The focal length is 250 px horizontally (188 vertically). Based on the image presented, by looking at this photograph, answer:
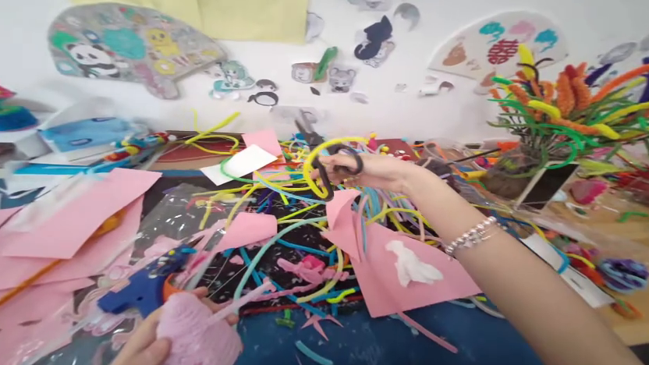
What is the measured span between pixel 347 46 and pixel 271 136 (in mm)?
308

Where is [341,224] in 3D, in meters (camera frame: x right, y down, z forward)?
(0.027, 0.088, 0.415)

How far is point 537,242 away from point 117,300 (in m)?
0.609

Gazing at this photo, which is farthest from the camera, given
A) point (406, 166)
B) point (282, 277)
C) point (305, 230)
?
point (305, 230)

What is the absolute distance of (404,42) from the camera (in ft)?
1.554

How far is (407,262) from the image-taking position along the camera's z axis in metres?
0.351

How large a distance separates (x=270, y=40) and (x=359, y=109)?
28.7 centimetres

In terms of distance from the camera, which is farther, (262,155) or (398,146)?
(398,146)

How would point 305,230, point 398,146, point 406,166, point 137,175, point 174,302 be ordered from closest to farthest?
point 174,302 < point 406,166 < point 305,230 < point 137,175 < point 398,146

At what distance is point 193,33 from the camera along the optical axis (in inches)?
16.89

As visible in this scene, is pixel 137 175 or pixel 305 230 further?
pixel 137 175

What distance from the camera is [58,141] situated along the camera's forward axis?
47.7 cm

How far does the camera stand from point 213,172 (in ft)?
1.664

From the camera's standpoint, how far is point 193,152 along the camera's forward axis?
574 mm

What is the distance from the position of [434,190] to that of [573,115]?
1.192ft

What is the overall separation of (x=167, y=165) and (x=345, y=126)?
443mm

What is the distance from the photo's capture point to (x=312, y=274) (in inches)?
13.52

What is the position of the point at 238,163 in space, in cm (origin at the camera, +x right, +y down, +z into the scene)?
(-18.3, -5.6, 52.3)

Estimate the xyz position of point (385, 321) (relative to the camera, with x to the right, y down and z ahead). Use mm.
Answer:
(74, 218, 332)

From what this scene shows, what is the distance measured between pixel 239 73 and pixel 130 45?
204mm

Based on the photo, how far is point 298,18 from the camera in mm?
418

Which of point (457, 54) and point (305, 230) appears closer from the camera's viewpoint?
point (305, 230)

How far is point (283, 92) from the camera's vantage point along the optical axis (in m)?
0.558
